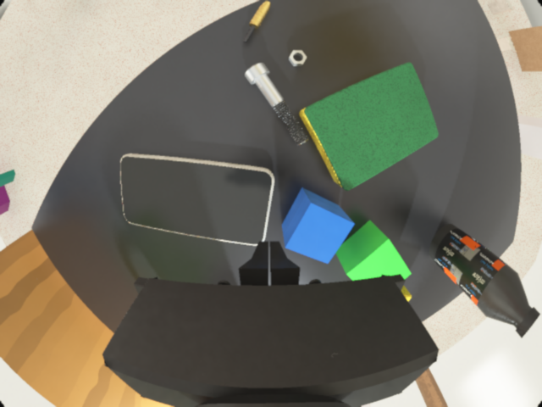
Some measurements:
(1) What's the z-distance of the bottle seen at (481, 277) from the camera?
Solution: Its depth is about 126 mm.
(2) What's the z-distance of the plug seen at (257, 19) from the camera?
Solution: Its depth is about 128 mm.
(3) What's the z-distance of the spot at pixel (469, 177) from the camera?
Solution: Its depth is about 187 mm.
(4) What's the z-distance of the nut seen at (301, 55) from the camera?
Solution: Its depth is about 145 mm.
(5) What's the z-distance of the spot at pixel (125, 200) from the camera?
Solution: Its depth is about 182 mm.
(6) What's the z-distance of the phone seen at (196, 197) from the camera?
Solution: Its depth is about 182 mm.
